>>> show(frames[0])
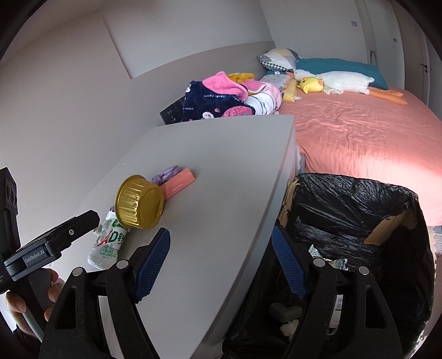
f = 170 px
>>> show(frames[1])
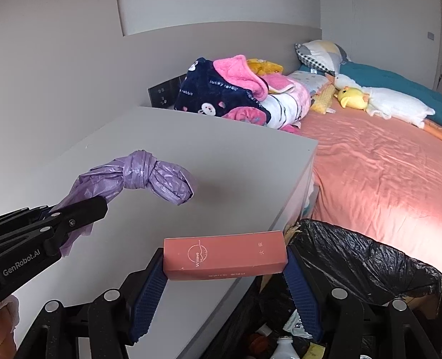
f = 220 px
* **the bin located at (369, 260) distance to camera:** 0.28 meters.
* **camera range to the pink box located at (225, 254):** 0.11 meters.
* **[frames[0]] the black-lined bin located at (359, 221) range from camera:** 0.31 meters.
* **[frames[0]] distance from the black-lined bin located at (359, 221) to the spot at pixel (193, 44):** 1.00 meters.
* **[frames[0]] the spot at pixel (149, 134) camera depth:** 0.55 meters.
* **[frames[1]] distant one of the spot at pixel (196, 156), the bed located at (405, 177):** The bed located at (405, 177).
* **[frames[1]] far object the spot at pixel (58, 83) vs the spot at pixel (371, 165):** The spot at pixel (371, 165).
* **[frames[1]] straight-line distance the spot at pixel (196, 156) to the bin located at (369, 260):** 0.33 meters.
